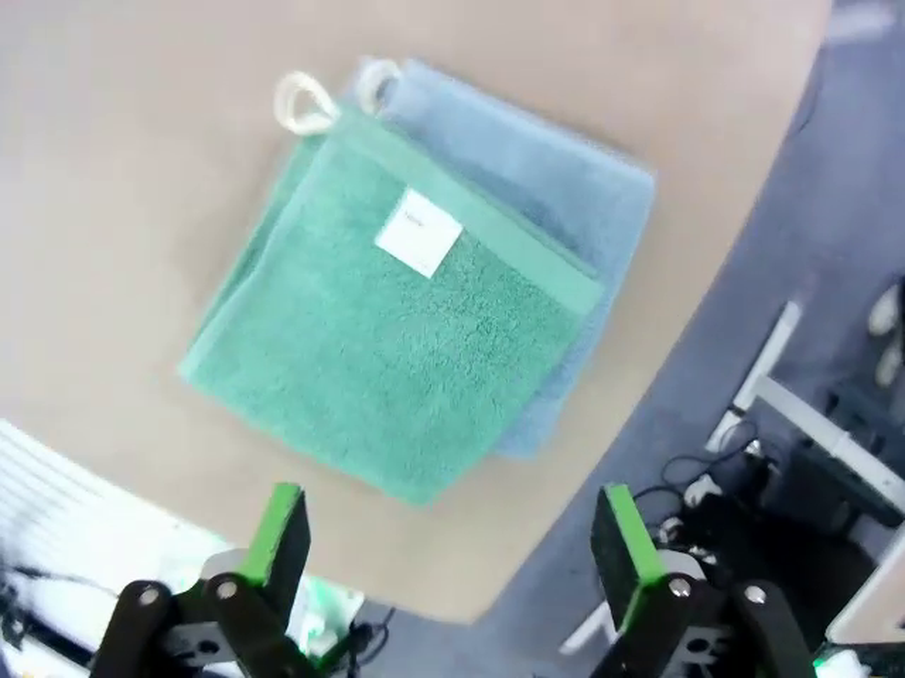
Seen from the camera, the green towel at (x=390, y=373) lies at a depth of 10.3 in.
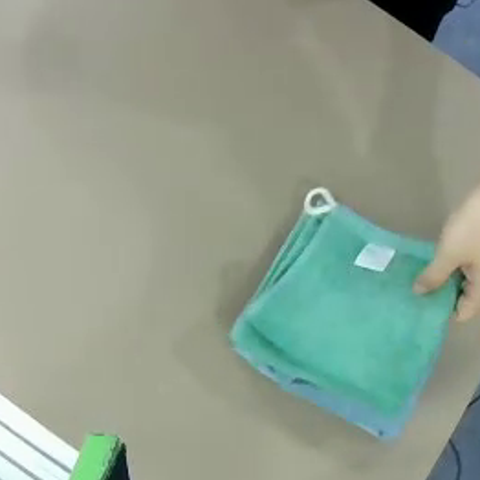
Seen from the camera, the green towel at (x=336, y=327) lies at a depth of 23.7 in.
